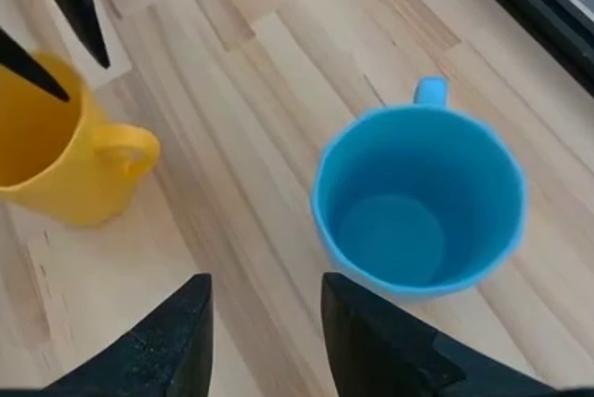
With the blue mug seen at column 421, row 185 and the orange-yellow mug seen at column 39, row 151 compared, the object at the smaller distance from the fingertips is the blue mug.
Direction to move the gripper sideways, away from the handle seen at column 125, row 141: right.
